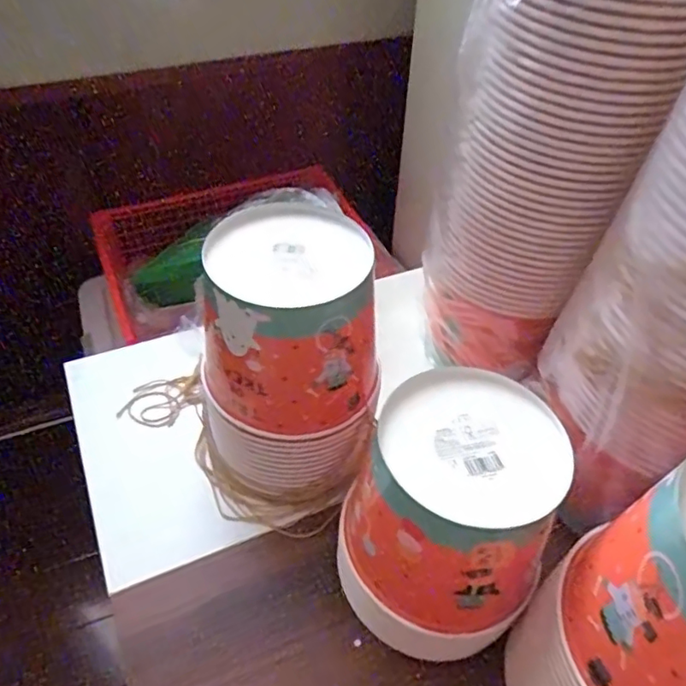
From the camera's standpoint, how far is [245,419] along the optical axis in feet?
1.60

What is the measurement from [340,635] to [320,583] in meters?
0.04

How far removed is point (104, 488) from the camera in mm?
548

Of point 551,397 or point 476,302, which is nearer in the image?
point 551,397

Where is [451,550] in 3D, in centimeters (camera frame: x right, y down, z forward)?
(6.9, 13.1, 36.4)

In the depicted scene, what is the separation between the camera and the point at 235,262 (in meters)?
0.43

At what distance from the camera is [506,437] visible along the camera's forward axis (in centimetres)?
40.7

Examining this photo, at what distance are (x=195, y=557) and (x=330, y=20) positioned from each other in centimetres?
107.0

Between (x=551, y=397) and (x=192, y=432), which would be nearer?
(x=551, y=397)

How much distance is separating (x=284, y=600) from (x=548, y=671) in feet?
0.70

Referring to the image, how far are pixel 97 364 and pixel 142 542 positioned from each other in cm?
22.0

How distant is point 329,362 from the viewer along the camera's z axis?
1.439ft

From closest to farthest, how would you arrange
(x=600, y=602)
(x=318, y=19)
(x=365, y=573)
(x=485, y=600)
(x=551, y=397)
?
(x=600, y=602), (x=485, y=600), (x=365, y=573), (x=551, y=397), (x=318, y=19)

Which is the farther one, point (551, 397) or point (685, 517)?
point (551, 397)

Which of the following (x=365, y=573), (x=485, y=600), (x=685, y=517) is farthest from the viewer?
(x=365, y=573)

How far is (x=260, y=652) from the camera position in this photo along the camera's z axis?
0.46 m

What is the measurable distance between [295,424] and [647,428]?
0.868ft

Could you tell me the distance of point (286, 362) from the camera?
0.42 meters

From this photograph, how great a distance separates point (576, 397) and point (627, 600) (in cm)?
18.4

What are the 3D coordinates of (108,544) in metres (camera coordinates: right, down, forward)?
(-0.208, 0.179, 0.509)

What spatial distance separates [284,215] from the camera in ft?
1.56

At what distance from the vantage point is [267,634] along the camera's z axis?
0.47 metres

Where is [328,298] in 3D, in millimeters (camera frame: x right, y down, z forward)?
(-10, -32, 406)
